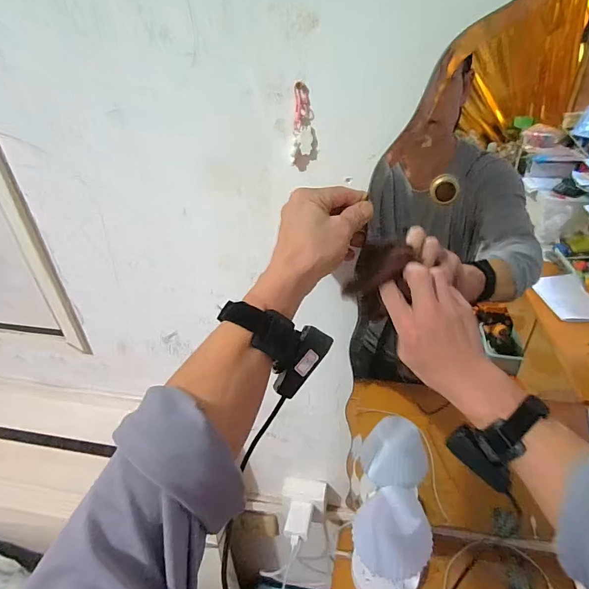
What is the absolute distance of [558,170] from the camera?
205.4 centimetres

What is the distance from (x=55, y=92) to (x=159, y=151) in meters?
0.125

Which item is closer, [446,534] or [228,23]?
[228,23]

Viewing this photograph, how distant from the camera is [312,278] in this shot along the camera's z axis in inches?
14.25

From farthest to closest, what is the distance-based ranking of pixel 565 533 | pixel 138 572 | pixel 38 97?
pixel 38 97 > pixel 565 533 > pixel 138 572

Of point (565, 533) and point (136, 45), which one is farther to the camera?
point (136, 45)

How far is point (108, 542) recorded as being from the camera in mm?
225

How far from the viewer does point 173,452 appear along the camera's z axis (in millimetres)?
252

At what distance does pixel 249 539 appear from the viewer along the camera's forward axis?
1115mm

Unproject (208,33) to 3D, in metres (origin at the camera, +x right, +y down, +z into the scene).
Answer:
(-0.081, -0.254, 0.392)

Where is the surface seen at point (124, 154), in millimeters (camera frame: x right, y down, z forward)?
(-203, -169, 497)

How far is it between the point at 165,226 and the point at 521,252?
1.833ft

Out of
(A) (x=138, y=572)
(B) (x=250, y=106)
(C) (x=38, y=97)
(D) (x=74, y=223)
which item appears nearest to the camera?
(A) (x=138, y=572)

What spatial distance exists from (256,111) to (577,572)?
514mm

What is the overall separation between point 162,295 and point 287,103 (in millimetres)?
336

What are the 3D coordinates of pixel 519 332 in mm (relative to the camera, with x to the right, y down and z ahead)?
(1328, 227, 2127)

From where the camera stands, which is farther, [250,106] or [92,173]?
[92,173]

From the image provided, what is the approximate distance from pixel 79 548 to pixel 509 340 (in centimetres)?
208.8

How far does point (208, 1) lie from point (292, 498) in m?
0.792

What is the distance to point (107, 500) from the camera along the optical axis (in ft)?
0.776

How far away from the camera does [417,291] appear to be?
1.282 feet

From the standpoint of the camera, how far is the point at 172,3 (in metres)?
0.389

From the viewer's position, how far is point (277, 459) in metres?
0.771
